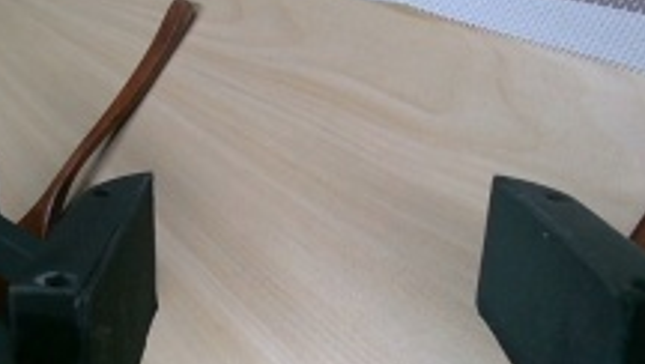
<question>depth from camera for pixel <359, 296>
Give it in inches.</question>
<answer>~7.5 in</answer>
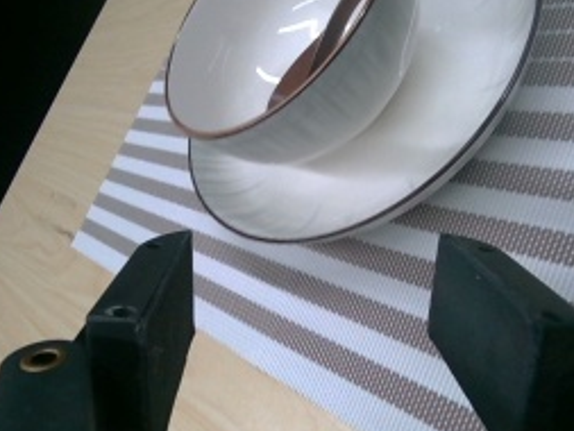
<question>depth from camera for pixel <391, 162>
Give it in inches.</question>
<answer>~8.5 in</answer>
